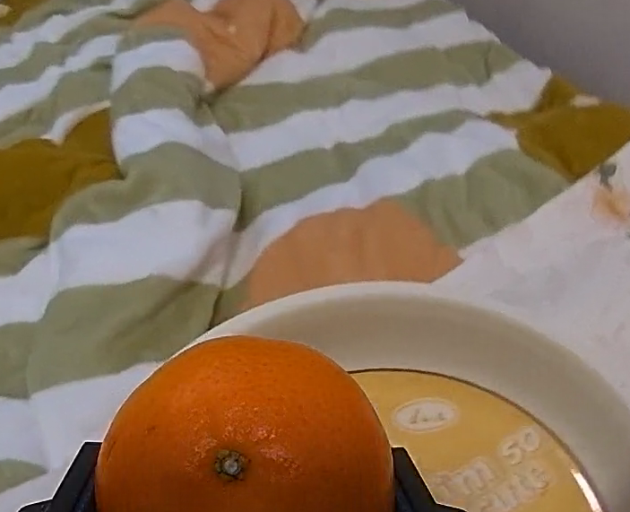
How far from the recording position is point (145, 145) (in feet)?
1.474

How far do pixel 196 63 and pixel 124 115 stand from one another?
12.7 cm

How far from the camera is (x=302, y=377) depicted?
0.094 metres

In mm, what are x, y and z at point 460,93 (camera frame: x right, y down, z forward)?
(185, -205, 660)

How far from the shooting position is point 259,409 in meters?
0.086

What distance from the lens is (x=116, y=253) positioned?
0.379 meters

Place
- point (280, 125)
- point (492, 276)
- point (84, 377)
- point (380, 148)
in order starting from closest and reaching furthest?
point (492, 276) < point (84, 377) < point (380, 148) < point (280, 125)

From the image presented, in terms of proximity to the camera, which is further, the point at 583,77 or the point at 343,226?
the point at 583,77

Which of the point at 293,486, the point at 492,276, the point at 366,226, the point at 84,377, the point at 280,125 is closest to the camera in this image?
the point at 293,486

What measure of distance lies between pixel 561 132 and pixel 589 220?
0.280m

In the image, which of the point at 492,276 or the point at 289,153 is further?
the point at 289,153

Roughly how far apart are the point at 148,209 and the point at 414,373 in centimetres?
27.2

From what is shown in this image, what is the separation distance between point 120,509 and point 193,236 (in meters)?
0.320

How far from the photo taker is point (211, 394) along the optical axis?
0.285 ft

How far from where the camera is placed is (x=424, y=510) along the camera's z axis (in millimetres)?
88

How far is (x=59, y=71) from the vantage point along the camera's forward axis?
608 millimetres

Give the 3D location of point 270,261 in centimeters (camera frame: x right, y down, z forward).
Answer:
(-3.5, 0.4, 43.6)

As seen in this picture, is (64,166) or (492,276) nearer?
(492,276)

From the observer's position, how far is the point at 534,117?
1.877 feet

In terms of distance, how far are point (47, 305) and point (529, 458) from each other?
0.332 meters

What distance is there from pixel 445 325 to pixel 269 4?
2.146 feet

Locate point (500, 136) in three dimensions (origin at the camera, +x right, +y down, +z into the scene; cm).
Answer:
(18.8, -12.2, 52.8)

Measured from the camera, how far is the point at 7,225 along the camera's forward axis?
17.32 inches
